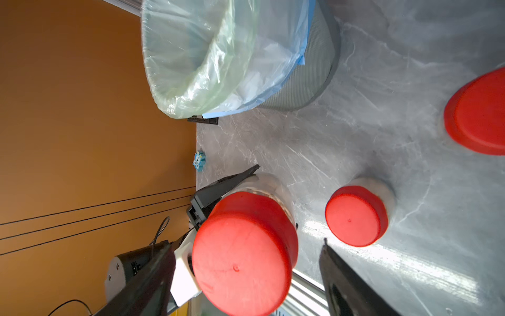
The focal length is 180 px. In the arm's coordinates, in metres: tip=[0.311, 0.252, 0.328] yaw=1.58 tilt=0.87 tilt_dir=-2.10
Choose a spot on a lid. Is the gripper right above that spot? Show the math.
Lid: pixel (240, 254)
Where the gripper would land: (254, 251)
Error right in the image ~ -0.007 m
Error up in the image ~ -0.003 m
Image right, in the arm's axes = (cos(yaw), sin(yaw)) = (cos(1.58), sin(1.58)) = (-0.009, 1.000)
Image up, in the arm's axes = (-sin(yaw), cos(yaw)) = (-1.000, -0.009)
Move = error right * image right + error up * image up = -0.007 * (-0.009, 1.000) + (-0.003) * (-1.000, -0.009) = (0.003, -0.007) m
New position = tip + move = (0.311, 0.252) + (0.003, -0.007) = (0.314, 0.245) m
Distance to move = sqrt(0.003**2 + (-0.007)**2) = 0.008 m
Lined up (within 0.02 m)? 0.008 < 0.02, so yes
